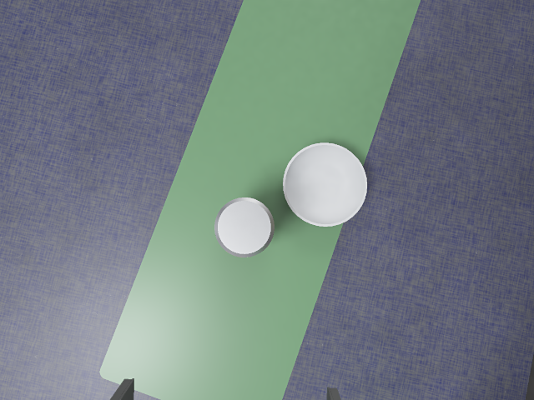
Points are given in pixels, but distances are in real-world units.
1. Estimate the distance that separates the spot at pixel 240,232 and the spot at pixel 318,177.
approx. 17.5 cm
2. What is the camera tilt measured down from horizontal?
approx. 85°
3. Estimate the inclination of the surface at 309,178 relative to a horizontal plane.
approx. 0°
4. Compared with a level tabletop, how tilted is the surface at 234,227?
approx. 0°
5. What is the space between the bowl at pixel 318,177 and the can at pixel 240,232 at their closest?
approx. 3.0 cm
